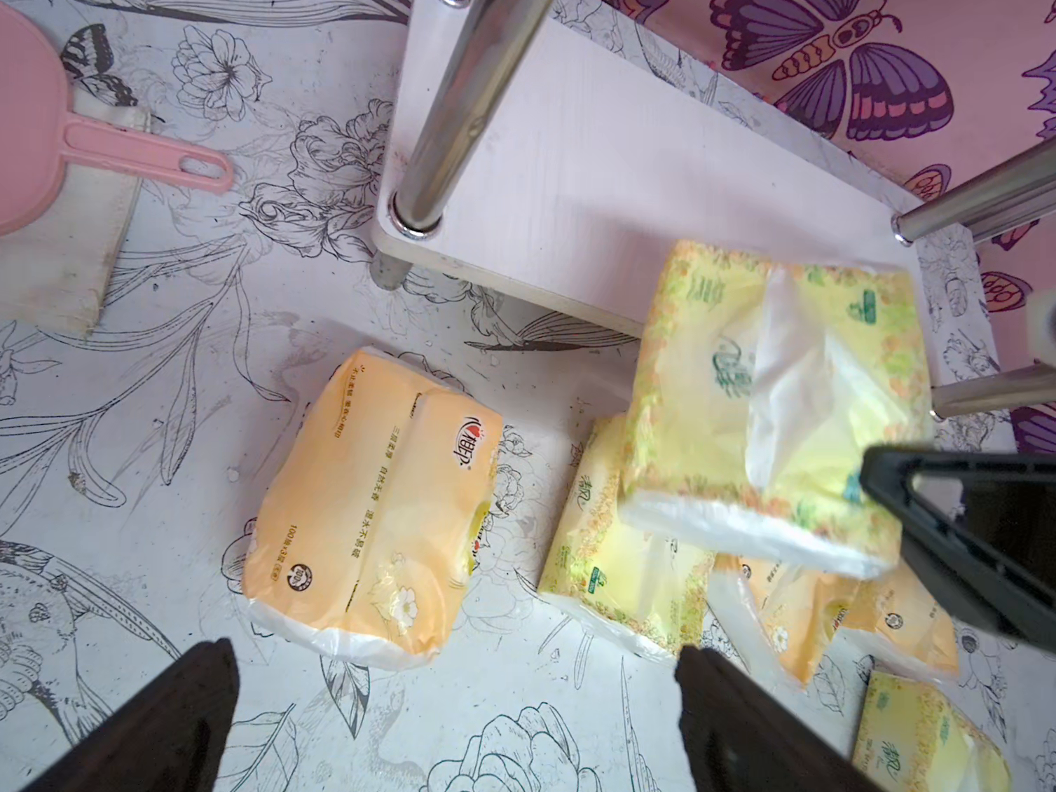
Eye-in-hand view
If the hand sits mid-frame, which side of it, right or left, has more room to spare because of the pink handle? right
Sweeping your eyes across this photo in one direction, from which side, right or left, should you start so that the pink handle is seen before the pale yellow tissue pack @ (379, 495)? left
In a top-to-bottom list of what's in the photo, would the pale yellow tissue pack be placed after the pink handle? yes
